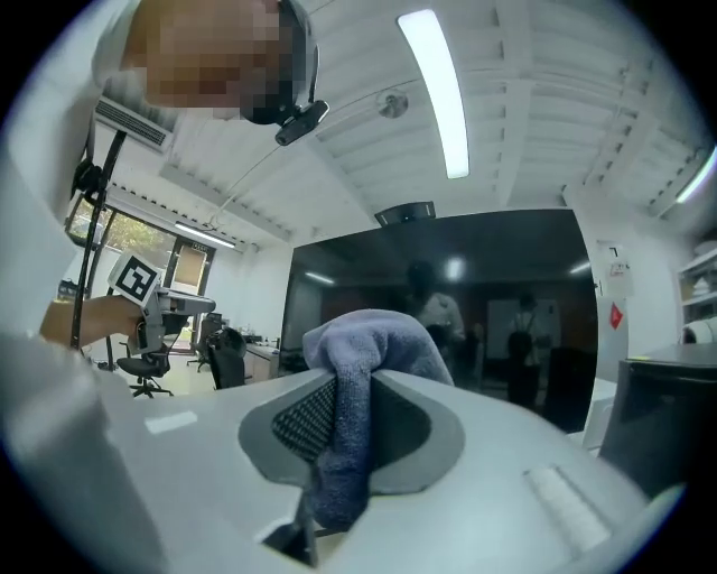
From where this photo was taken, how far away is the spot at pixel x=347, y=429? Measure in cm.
about 7.9cm
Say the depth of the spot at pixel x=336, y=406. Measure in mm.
about 85mm
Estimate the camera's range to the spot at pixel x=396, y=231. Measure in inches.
about 23.9in
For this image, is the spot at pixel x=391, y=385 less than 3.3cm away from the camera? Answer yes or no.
no
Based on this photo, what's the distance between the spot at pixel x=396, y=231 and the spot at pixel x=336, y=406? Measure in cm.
about 60.7cm
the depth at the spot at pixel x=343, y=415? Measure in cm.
about 8.2cm
